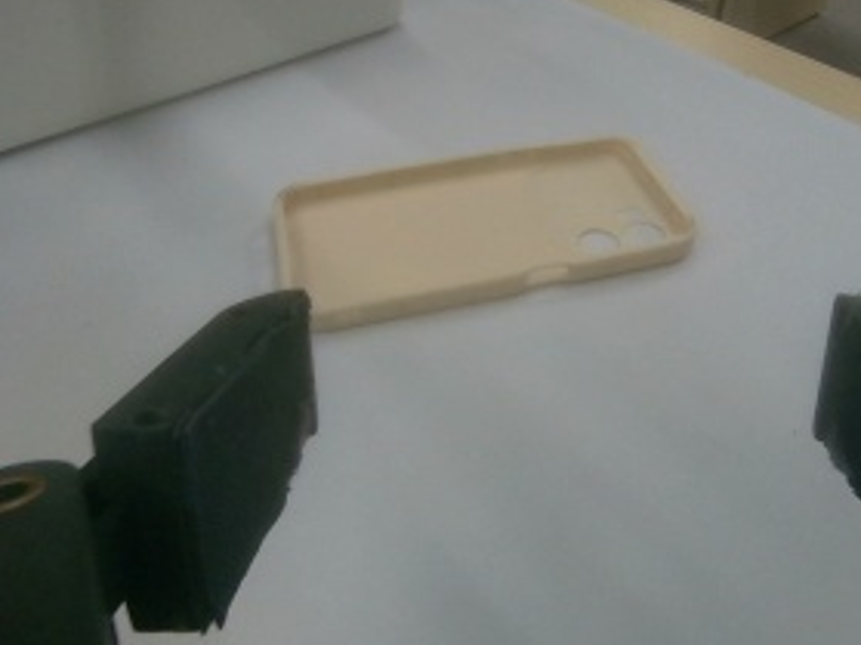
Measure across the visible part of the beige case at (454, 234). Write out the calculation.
Physical size ≈ 16.9 cm
Opposite edges: (277, 264), (673, 198)
Size in the image = √((673 − 277)² + (264 − 198)²) = 401 px
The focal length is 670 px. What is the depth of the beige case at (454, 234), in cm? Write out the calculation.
Depth = focal length × physical size ÷ size in the image = 670 × 16.9 ÷ 401 = 28.2 cm
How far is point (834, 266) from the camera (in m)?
0.276
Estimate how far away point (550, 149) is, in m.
0.318
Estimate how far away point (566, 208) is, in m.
0.297
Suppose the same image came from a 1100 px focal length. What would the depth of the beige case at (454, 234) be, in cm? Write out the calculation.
Depth = focal length × physical size ÷ size in the image = 1100 × 16.9 ÷ 401 = 46.4 cm
